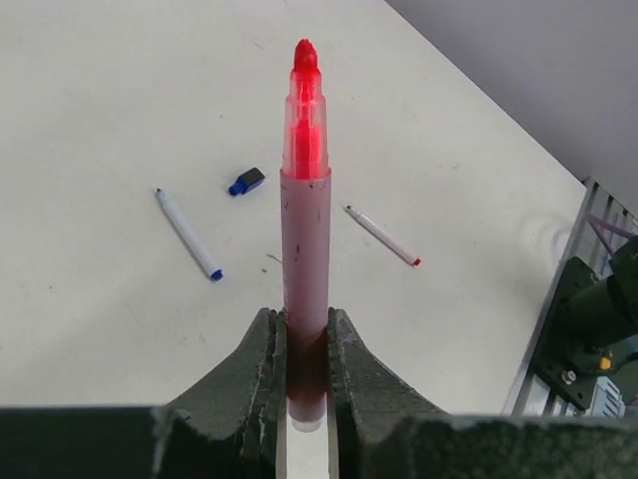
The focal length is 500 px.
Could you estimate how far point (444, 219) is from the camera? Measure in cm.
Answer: 53 cm
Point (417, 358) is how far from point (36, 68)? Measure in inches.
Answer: 15 in
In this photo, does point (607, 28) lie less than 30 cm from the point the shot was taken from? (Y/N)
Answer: N
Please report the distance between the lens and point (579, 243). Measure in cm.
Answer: 63 cm
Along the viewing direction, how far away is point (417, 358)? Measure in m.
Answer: 0.42 m
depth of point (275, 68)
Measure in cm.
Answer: 54 cm
